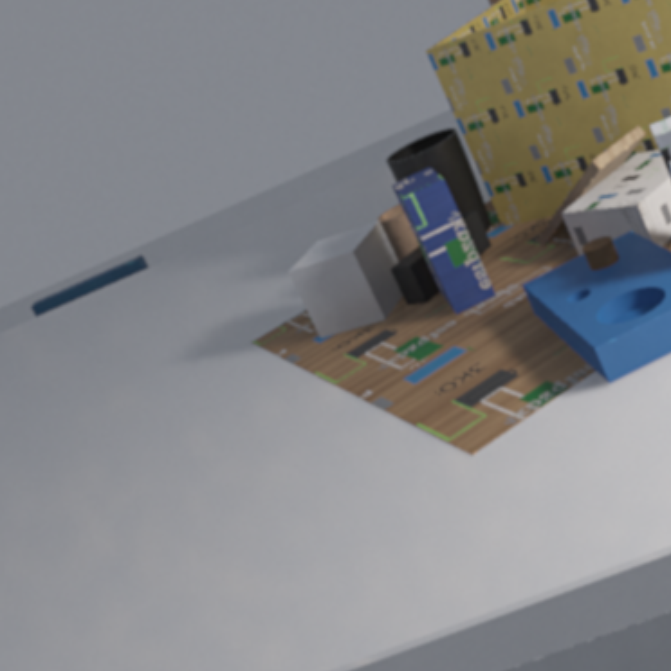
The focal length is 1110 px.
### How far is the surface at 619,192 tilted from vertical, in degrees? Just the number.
90

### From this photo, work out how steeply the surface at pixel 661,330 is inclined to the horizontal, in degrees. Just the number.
90

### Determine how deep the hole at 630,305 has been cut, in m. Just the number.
0.012

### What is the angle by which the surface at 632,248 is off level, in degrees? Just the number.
0

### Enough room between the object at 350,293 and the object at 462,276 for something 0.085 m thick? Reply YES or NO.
NO.

